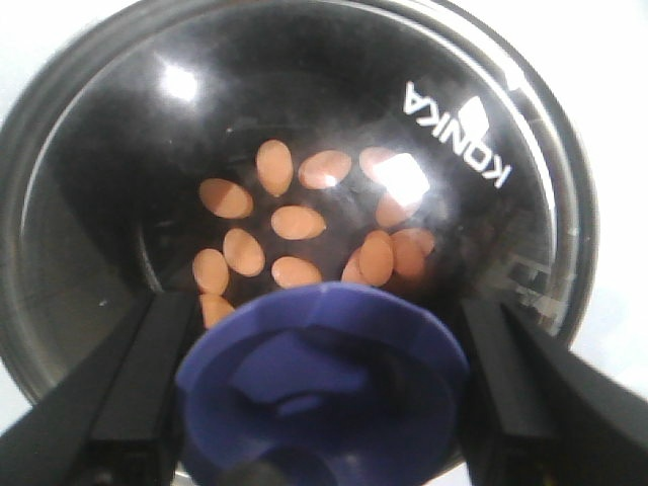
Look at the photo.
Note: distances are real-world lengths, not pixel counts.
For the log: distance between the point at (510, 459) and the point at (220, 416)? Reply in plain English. Measured point to point, the point at (510, 459) and the point at (220, 416) are 5.2 cm apart.
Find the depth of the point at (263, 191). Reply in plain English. The image puts the point at (263, 191) at a depth of 23.3 cm.
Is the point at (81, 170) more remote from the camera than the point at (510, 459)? Yes.
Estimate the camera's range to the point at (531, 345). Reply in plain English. In camera coordinates, the point at (531, 345) has a depth of 9.3 cm.
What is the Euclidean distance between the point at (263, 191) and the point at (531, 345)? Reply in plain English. The real-world distance between the point at (263, 191) and the point at (531, 345) is approximately 15.9 cm.
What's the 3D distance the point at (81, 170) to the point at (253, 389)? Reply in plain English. Between the point at (81, 170) and the point at (253, 389), the distance is 11.2 cm.
